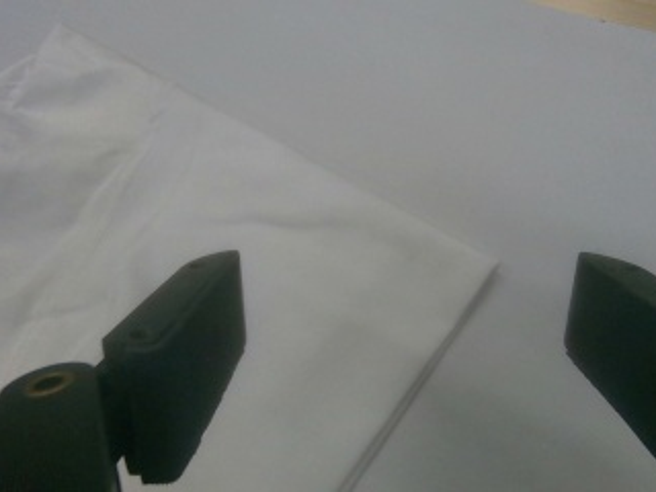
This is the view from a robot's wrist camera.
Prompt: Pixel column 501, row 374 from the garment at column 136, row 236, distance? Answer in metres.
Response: 0.152 m

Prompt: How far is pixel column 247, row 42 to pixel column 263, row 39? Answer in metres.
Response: 0.010 m

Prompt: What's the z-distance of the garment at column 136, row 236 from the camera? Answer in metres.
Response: 0.191 m

